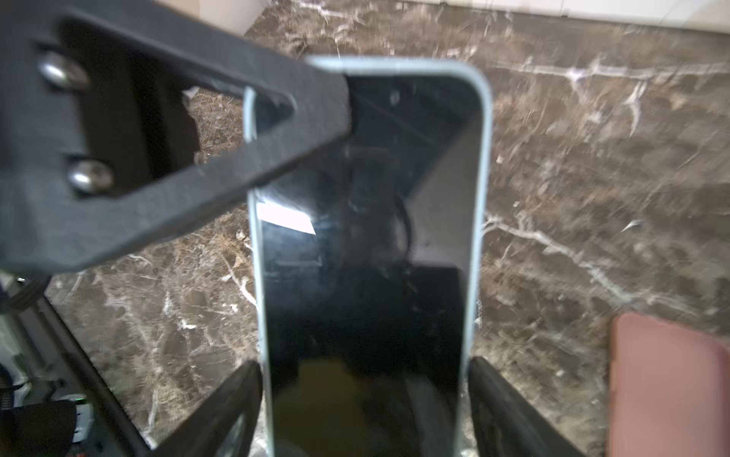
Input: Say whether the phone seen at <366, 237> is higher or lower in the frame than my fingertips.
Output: Higher.
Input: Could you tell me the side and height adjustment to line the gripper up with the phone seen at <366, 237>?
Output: Right 0.0 cm; up 4.8 cm.
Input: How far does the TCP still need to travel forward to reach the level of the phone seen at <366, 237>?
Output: ~1.0 cm.
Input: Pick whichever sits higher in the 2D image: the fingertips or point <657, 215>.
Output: Point <657, 215>.
